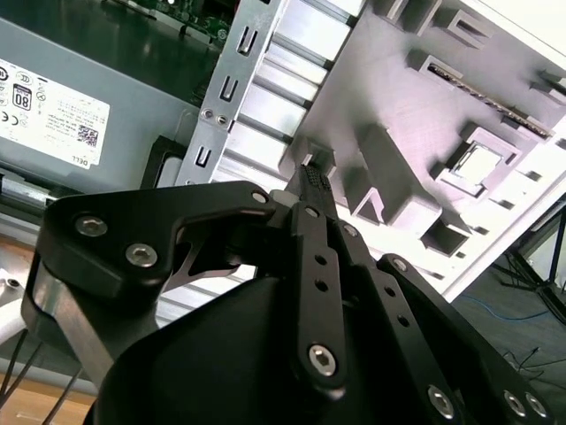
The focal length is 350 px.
The spot at pixel (341,381) and the spot at pixel (359,115): which of them is farther from the lens?
=> The spot at pixel (359,115)
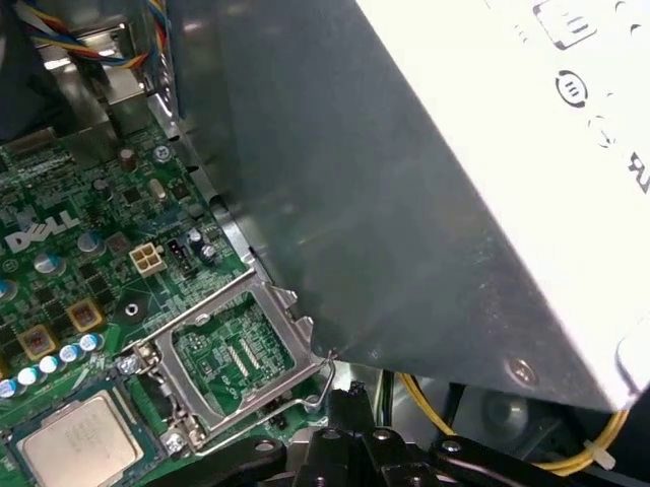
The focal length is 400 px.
The spot at pixel (565,75) and the spot at pixel (42,147): which of them is farther from the lens?
=> The spot at pixel (42,147)
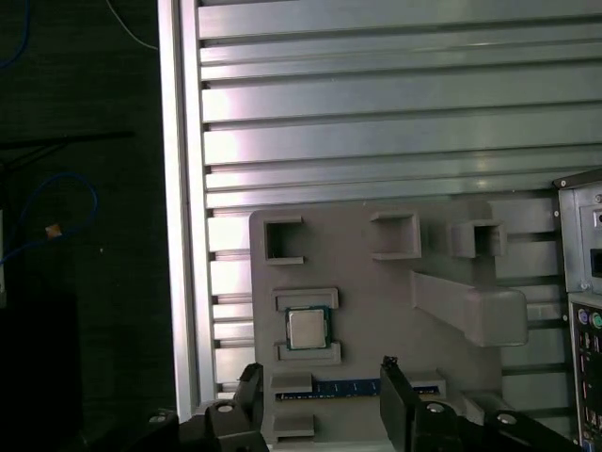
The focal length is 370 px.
The spot at pixel (214,137) and the spot at pixel (556,438): which of them is farther from the lens?
=> The spot at pixel (214,137)
